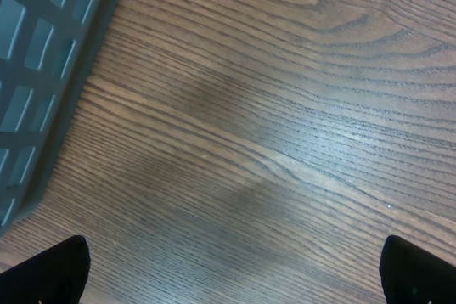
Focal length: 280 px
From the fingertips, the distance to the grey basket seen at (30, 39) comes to 0.142 m.
